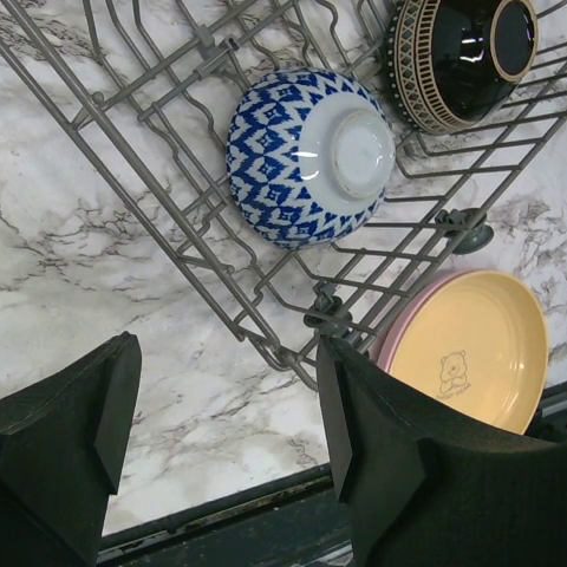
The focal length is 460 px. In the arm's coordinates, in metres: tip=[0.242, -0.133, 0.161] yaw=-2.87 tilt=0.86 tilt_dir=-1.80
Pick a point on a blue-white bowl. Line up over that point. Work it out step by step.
Blue-white bowl: pixel (306, 154)
Where the gripper would land: (116, 289)
Error right in the image ≈ 0.090 m
Error up in the image ≈ 0.077 m
Image right, in the arm's axes = (cos(yaw), sin(yaw)) = (cos(-2.87), sin(-2.87)) = (-0.963, -0.268)
Image up, in the arm's axes = (-sin(yaw), cos(yaw)) = (0.268, -0.963)
Move = error right × image right + error up × image up = 0.090 × (-0.963, -0.268) + 0.077 × (0.268, -0.963) = (-0.066, -0.098) m
Target = tip + move = (0.242, -0.133) + (-0.066, -0.098) = (0.176, -0.231) m
Length of the move = √((-0.066)² + (-0.098)²) = 0.118 m
Already lined up (within 0.02 m)? 0.118 ≥ 0.02, so no
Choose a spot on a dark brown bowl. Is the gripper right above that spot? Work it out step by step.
Dark brown bowl: pixel (463, 47)
Where the gripper would land: (116, 289)
Error right in the image ≈ 0.208 m
Error up in the image ≈ 0.151 m
Image right, in the arm's axes = (cos(yaw), sin(yaw)) = (cos(-2.87), sin(-2.87)) = (-0.963, -0.268)
Image up, in the arm's axes = (-sin(yaw), cos(yaw)) = (0.268, -0.963)
Move = error right × image right + error up × image up = 0.208 × (-0.963, -0.268) + 0.151 × (0.268, -0.963) = (-0.160, -0.201) m
Target = tip + move = (0.242, -0.133) + (-0.160, -0.201) = (0.082, -0.334) m
Length of the move = √((-0.160)² + (-0.201)²) = 0.257 m
Lined up (within 0.02 m)? 0.257 ≥ 0.02, so no
